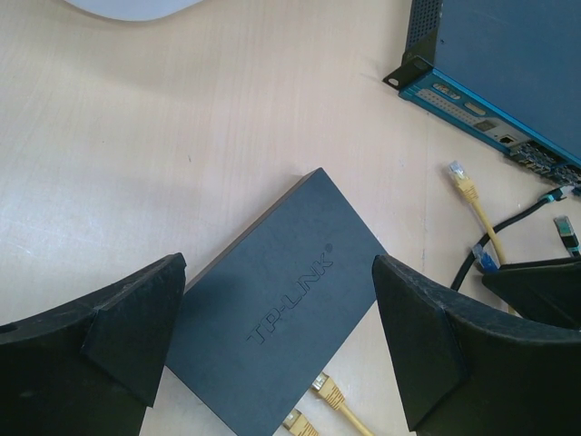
<question>How far do I shift left or right to line up with the yellow plug at x=323, y=385?</question>
<answer>2.6 cm right</answer>
<question>Tell me how far into the scene the yellow plug at x=323, y=385 sits, measured from the camera.</question>
<answer>~23.7 cm</answer>
